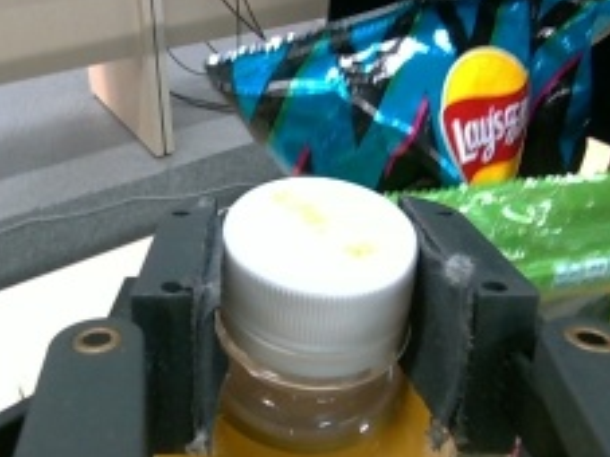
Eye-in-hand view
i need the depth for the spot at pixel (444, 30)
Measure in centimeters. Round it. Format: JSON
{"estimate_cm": 21}
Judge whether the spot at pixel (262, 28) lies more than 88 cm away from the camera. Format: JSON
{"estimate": true}
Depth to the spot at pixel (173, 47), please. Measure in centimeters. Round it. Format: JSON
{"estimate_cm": 156}
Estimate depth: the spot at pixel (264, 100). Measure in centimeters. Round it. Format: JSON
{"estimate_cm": 19}
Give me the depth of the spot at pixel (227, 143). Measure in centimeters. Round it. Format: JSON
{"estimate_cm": 183}
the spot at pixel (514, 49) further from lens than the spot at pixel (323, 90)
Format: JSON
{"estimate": true}
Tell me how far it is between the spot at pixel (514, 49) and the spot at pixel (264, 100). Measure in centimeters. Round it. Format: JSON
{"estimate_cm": 10}
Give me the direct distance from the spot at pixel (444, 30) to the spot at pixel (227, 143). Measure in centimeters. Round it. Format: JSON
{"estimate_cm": 166}
